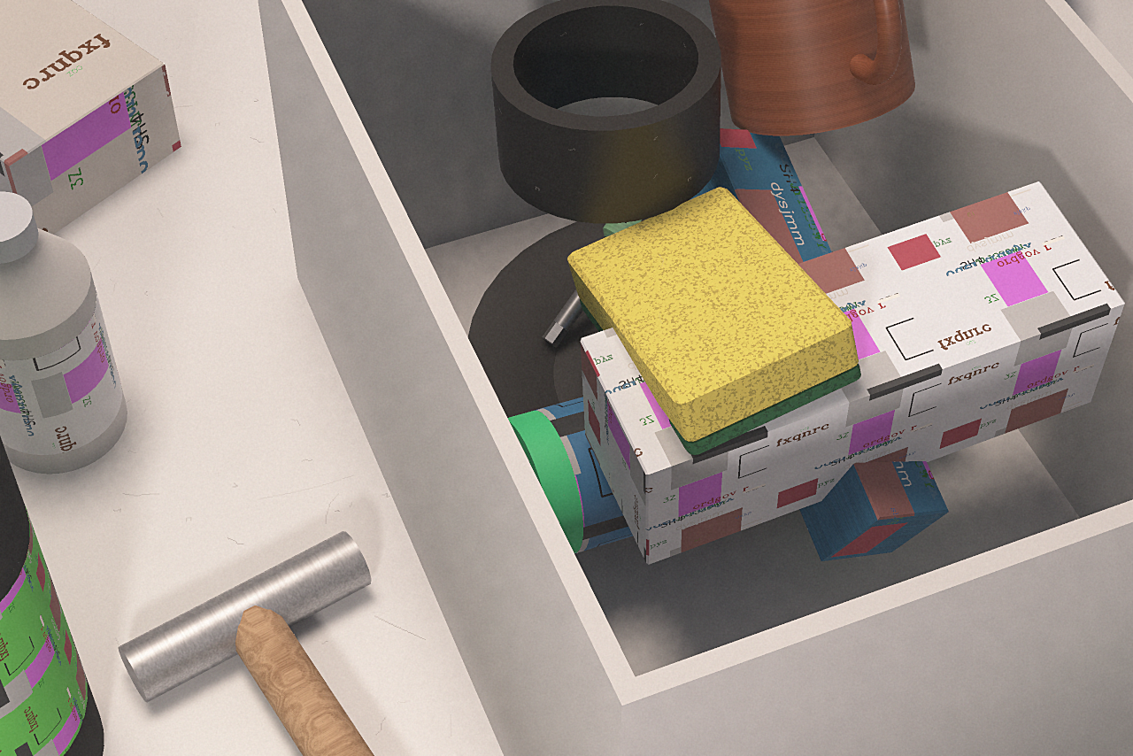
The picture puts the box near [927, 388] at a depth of 29 inches.
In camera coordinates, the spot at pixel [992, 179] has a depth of 35 inches.
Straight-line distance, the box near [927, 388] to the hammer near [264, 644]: 12 inches.
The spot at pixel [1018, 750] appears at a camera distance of 29 inches.
